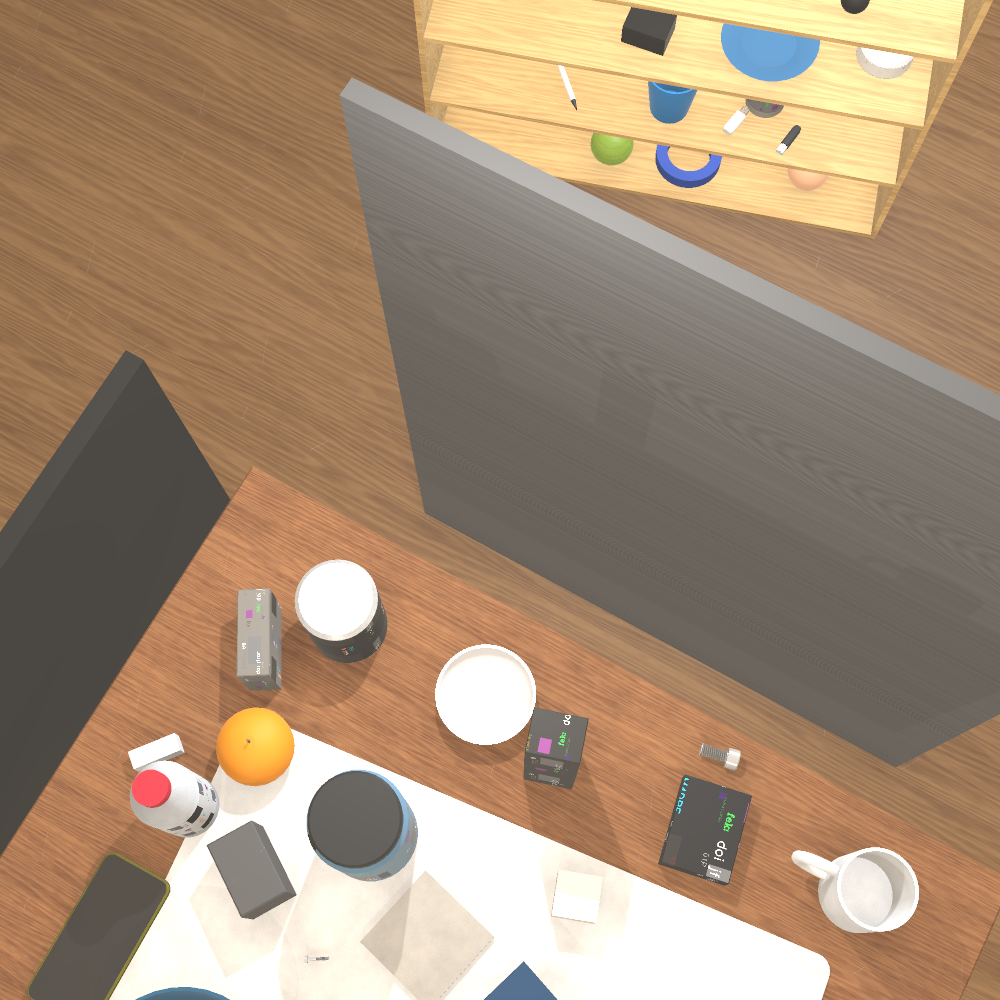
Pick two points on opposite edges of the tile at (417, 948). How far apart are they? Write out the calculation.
Actual size ≈ 8.4 cm
Edges: (393, 974), (460, 904)
Apparent size = sqrt((460 - 393)^2 + (974 - 904)^2) = 97 px
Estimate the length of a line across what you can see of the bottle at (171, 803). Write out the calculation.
Actual size ≈ 5.4 cm
Edges: (159, 829), (189, 770)
Apparent size = sqrt((189 - 159)^2 + (829 - 770)^2) = 66 px
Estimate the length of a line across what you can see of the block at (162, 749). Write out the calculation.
Actual size ≈ 4.8 cm
Edges: (131, 762), (180, 742)
Apparent size = sqrt((180 - 131)^2 + (762 - 742)^2) = 53 px
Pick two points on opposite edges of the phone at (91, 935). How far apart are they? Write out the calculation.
Actual size ≈ 6.8 cm
Edges: (66, 921), (131, 958)
Apparent size = sqrt((131 - 66)^2 + (958 - 921)^2) = 75 px
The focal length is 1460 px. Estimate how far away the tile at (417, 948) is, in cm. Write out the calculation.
Depth = focal length * actual size / apparent size = 1460 * 8.4 / 97 = 126.4 cm
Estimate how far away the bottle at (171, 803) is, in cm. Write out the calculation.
Depth = focal length * actual size / apparent size = 1460 * 5.4 / 66 = 119.5 cm
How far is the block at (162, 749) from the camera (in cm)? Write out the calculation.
Depth = focal length * actual size / apparent size = 1460 * 4.8 / 53 = 132.2 cm
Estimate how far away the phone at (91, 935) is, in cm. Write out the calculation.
Depth = focal length * actual size / apparent size = 1460 * 6.8 / 75 = 132.4 cm
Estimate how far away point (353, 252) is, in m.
2.511
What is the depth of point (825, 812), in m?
1.341
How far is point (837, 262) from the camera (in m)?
2.496
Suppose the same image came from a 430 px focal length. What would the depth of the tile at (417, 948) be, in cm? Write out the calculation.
Depth = focal length * actual size / apparent size = 430 * 8.4 / 97 = 37.2 cm
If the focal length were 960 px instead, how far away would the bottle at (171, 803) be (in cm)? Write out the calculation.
Depth = focal length * actual size / apparent size = 960 * 5.4 / 66 = 78.5 cm
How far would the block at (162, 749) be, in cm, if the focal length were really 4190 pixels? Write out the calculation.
Depth = focal length * actual size / apparent size = 4190 * 4.8 / 53 = 379.5 cm
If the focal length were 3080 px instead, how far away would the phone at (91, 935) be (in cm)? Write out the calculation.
Depth = focal length * actual size / apparent size = 3080 * 6.8 / 75 = 279.3 cm
